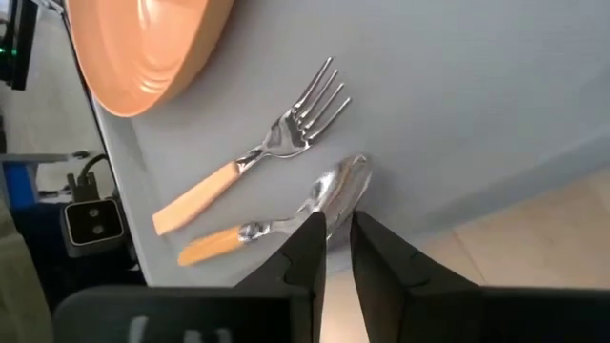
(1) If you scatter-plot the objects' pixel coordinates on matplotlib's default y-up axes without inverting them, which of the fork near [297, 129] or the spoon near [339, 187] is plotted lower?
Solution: the fork
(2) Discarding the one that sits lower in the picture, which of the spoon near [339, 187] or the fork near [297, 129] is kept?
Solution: the fork
